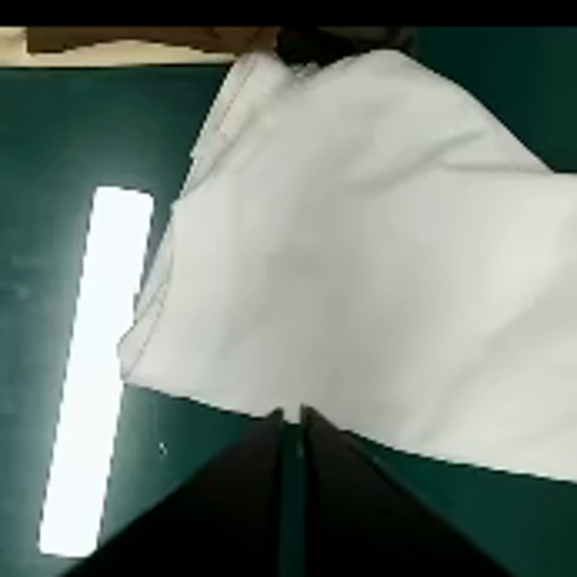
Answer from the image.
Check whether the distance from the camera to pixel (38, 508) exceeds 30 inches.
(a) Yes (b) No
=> (b) No
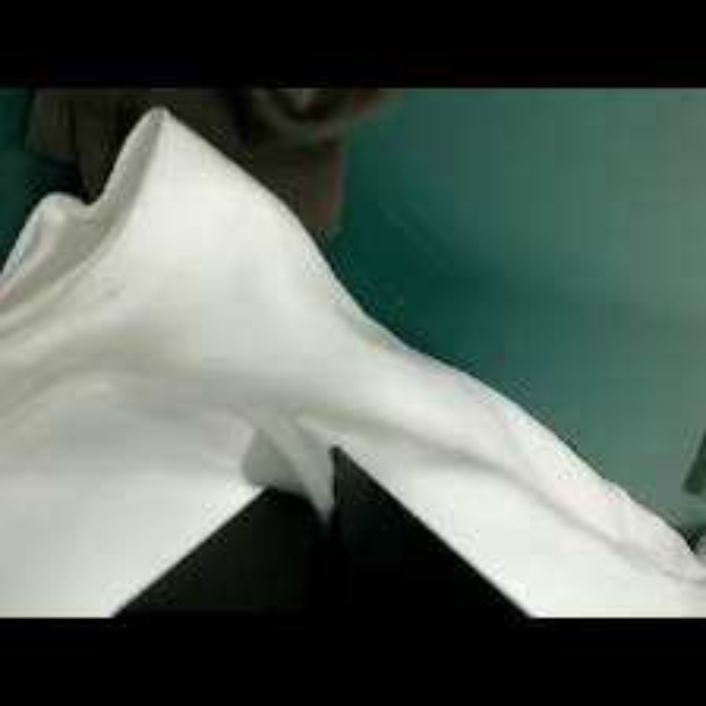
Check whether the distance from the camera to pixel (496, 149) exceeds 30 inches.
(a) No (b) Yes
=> (a) No
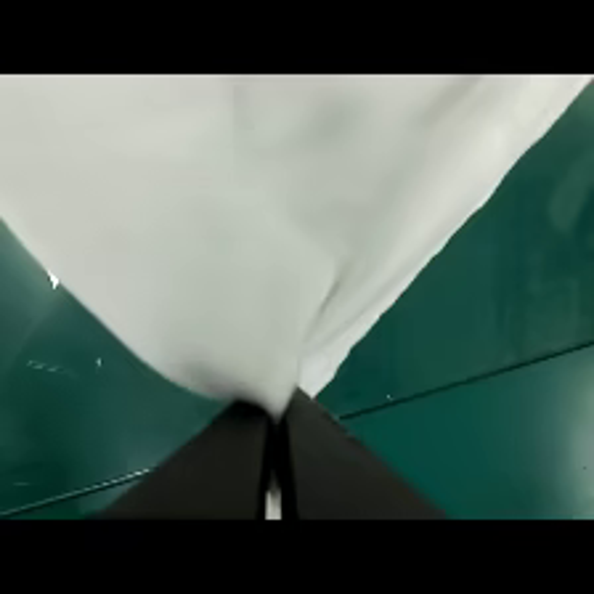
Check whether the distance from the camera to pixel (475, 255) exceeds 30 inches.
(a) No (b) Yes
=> (a) No
